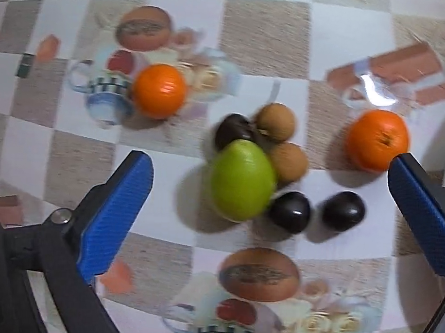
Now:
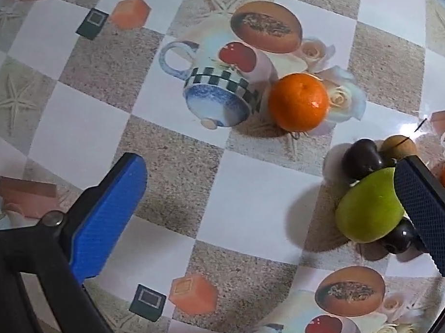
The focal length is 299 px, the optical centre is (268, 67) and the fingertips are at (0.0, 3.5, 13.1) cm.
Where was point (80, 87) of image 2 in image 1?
[22, 116]
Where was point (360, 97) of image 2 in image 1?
[234, 72]
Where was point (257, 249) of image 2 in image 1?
[154, 232]
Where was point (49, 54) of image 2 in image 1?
[2, 96]
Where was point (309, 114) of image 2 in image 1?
[158, 100]
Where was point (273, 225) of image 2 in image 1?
[164, 207]
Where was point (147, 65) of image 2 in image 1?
[60, 87]
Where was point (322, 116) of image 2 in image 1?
[182, 99]
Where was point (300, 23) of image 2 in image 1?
[171, 17]
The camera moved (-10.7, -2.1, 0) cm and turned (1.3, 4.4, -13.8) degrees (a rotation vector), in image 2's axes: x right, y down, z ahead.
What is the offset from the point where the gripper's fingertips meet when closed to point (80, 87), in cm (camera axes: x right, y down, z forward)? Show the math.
Same point in image 1: (22, 116)
Lens distortion: too large to triangulate
Depth ≈ 18.1 cm
Right of the camera ≈ -13.2 cm
Down from the camera ≈ 1.4 cm
Offset = (right, down, depth) − fingertips = (-13.2, 1.4, 18.1) − (0.0, 3.5, 13.1) = (-13.2, -2.1, 5.0) cm
If I closed now, would that point be between the fingertips? no
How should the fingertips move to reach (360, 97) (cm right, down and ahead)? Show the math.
Same point in image 1: (234, 72)
Lens distortion: small
Without the rotation = (234, 72) rotated by (-1.3, -4.4, 13.8) degrees = (210, 68)
Disparity in x = 210 − 360 = -150 px
Pixels from centre = 210 − 268 = -58 px
Depth = (focal length × move right − pixels from centre × move ahead) / disparity = (299 × (-10.7) − (-58) × 0) / (-150) = (-3199.3 − 0) / (-150) = -3199.3 / (-150) = 21.3 cm
Right of the camera ≈ 6.9 cm
Down from the camera ≈ 2.2 cm
Offset = (right, down, depth) − fingertips = (6.9, 2.2, 21.3) − (0.0, 3.5, 13.1) = (6.9, -1.3, 8.2) cm
If I closed now, would that point be between the fingertips? no
